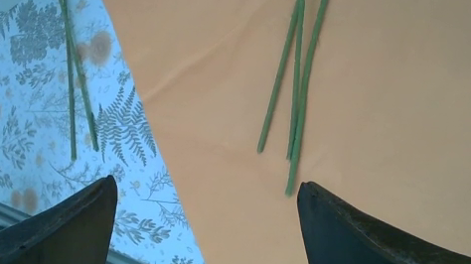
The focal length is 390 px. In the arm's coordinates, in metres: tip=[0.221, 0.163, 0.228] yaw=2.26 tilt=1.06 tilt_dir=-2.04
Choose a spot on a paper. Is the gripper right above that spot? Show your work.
Paper: at (407, 51)
Spot straight below the gripper: (359, 174)
Gap right in the picture ≈ 0.039 m
Gap up in the picture ≈ 0.098 m
Picture right, in the arm's axes = (cos(yaw), sin(yaw)) = (cos(2.26), sin(2.26)) = (-0.636, 0.772)
Picture up, in the arm's axes = (-sin(yaw), cos(yaw)) = (-0.772, -0.636)
Move = gap right * picture right + gap up * picture up = 0.039 * (-0.636, 0.772) + 0.098 * (-0.772, -0.636) = (-0.100, -0.032) m
New position = tip + move = (0.221, 0.163) + (-0.100, -0.032) = (0.121, 0.131) m
Length of the move = sqrt((-0.100)^2 + (-0.032)^2) = 0.105 m
Lined up (within 0.02 m)? 0.105 >= 0.02, so no
